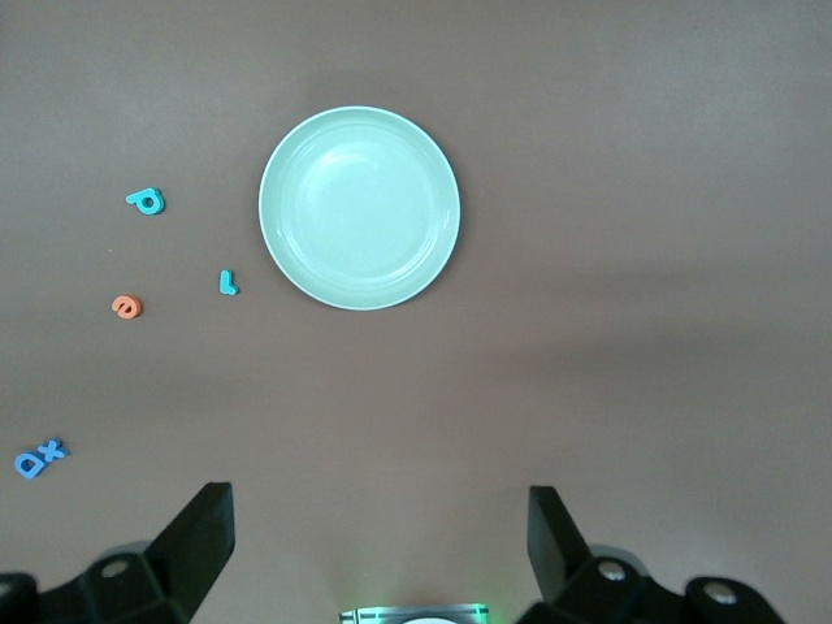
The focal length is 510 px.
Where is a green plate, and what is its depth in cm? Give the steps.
Location: (358, 208)
Edge pixels: (360, 105), (360, 310)
Apparent size = 310 - 105 = 205 px
Physical size ≈ 20.0 cm
Depth = focal length × physical size / apparent size = 510 × 20.0 / 205 = 49.8 cm
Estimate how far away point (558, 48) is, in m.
0.481
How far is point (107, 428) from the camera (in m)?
0.590
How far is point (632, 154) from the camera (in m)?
0.508
